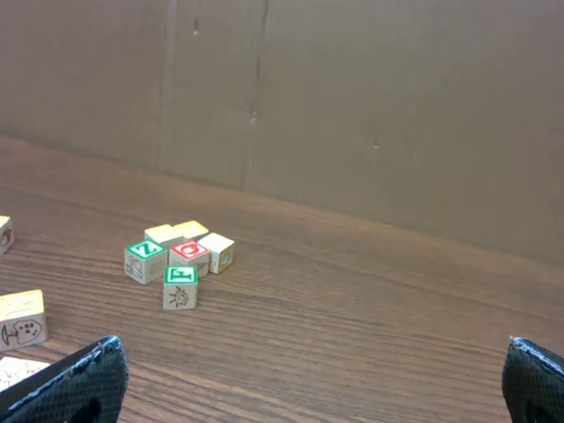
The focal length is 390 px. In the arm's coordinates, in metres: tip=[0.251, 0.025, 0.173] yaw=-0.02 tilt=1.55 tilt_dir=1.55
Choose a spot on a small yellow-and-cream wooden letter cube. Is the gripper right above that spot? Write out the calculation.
Small yellow-and-cream wooden letter cube: at (19, 309)
Spot straight below the gripper: below the image
Error right in the image ≈ -0.198 m
Error up in the image ≈ 0.162 m
Image right, in the arm's axes = (cos(yaw), sin(yaw)) = (cos(-0.02), sin(-0.02)) = (1.000, -0.020)
Image up, in the arm's axes = (-sin(yaw), cos(yaw)) = (0.020, 1.000)
Move = error right · image right + error up · image up = -0.198 · (1.000, -0.020) + 0.162 · (0.020, 1.000) = (-0.195, 0.166) m
New position = tip + move = (0.251, 0.025) + (-0.195, 0.166) = (0.056, 0.191) m
Length of the move = √((-0.195)² + 0.166²) = 0.256 m
Lined up (within 0.02 m)? 0.256 ≥ 0.02, so no
